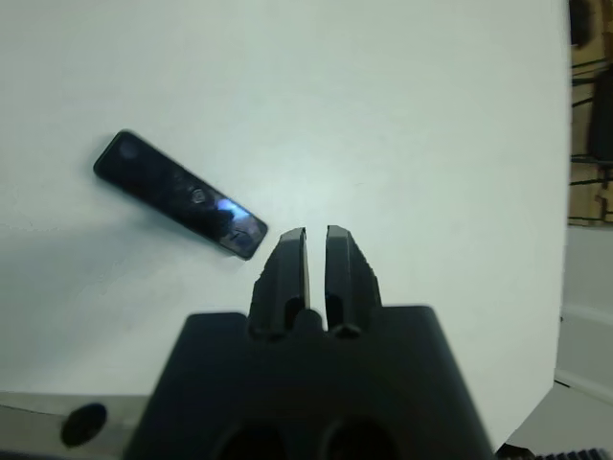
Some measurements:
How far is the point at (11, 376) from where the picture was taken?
About 13.5 centimetres

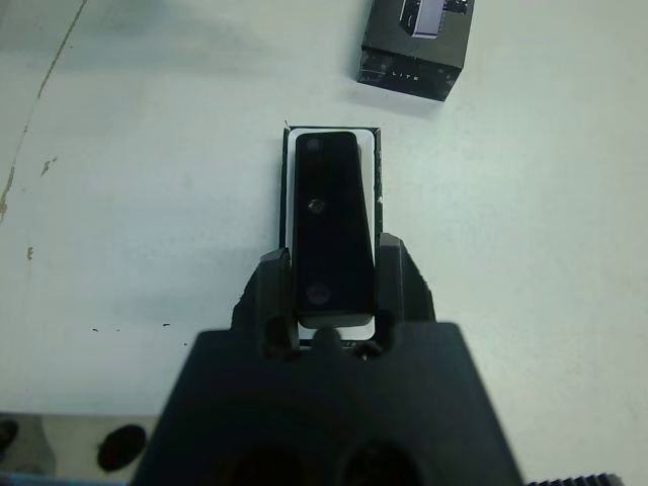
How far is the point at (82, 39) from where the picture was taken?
About 17.7 centimetres

